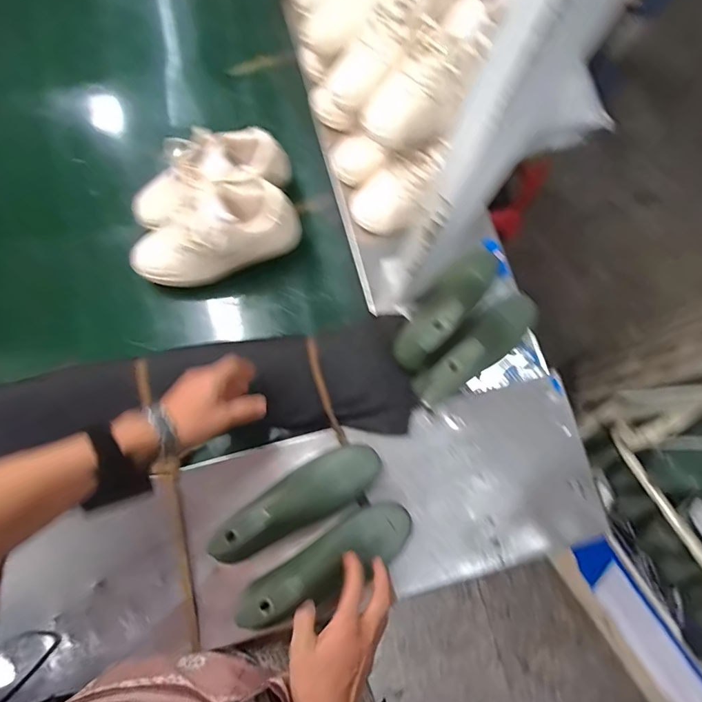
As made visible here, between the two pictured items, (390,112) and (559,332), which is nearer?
(390,112)

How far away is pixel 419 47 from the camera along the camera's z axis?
0.587 metres

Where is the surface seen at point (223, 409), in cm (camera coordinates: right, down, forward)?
(-14.3, 6.6, 47.7)

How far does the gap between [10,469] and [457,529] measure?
53.1cm

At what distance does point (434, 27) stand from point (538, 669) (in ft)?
4.992

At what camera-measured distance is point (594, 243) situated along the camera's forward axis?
5.633 ft

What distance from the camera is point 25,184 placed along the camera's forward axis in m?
0.923

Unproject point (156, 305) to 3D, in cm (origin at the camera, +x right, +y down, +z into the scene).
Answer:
(-35.6, -8.2, 77.3)

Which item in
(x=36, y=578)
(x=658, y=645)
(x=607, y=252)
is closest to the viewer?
(x=36, y=578)

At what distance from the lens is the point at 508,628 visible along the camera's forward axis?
1.248m

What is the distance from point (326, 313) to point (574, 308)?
105.5cm

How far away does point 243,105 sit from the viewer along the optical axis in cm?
85.8

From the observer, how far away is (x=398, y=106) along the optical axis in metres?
0.629

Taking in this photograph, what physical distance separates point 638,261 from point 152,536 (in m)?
1.851

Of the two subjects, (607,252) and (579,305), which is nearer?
(579,305)

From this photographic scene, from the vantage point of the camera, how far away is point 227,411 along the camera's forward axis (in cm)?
47.9

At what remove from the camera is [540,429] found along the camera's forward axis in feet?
2.087

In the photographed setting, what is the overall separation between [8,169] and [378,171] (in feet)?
2.621

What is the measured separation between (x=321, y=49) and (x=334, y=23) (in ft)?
0.156

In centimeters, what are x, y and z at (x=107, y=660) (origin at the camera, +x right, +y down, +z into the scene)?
(-31.6, 40.2, 54.6)

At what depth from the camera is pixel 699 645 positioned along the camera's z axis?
0.850 metres

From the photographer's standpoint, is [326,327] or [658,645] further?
[658,645]

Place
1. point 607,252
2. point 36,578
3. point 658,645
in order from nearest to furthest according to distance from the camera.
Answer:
point 36,578
point 658,645
point 607,252
